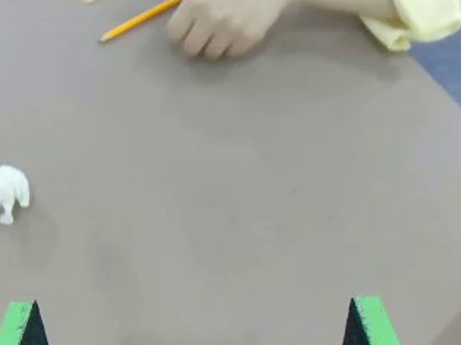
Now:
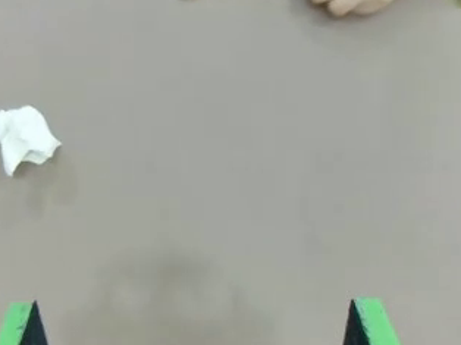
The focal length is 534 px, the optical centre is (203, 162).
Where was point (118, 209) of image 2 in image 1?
[54, 215]
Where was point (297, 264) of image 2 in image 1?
[221, 244]
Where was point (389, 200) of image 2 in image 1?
[303, 175]
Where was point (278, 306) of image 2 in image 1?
[208, 283]
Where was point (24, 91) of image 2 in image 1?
out of view
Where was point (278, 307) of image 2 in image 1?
[208, 285]
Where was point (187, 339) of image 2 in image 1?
[127, 324]
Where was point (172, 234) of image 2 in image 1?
[103, 231]
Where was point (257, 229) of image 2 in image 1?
[180, 217]
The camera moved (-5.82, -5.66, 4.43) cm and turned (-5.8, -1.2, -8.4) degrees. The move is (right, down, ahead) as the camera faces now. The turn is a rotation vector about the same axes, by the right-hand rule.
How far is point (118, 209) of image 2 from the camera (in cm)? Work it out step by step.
Match in image 1: (54, 215)
Lens distortion: too large to triangulate
Depth by eye: about 42.9 cm
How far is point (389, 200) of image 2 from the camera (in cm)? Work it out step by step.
Match in image 1: (303, 175)
Lens distortion: too large to triangulate
Depth by eye: about 45.0 cm
